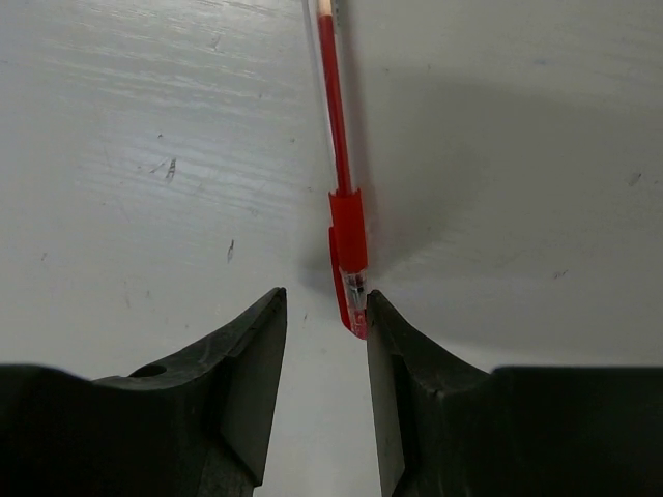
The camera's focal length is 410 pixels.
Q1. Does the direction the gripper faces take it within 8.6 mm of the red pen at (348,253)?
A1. no

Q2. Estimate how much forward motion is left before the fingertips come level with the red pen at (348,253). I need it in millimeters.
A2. 7 mm

